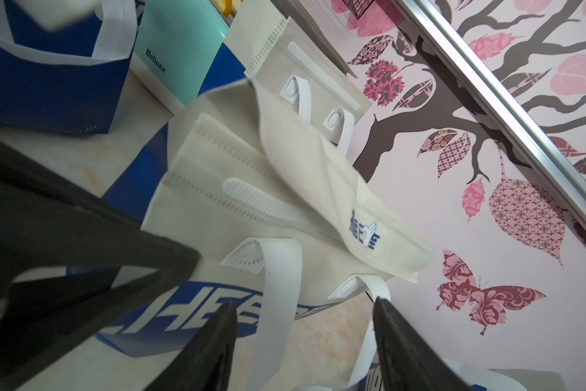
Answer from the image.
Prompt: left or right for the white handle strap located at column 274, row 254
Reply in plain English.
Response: I'd say left.

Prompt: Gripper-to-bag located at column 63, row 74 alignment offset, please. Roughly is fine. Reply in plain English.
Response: You'd go 25 cm left and 8 cm up.

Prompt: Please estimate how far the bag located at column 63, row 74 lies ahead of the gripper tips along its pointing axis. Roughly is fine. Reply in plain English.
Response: The bag located at column 63, row 74: 18 cm.

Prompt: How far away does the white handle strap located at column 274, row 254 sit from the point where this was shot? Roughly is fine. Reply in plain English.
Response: I'd say 11 cm.

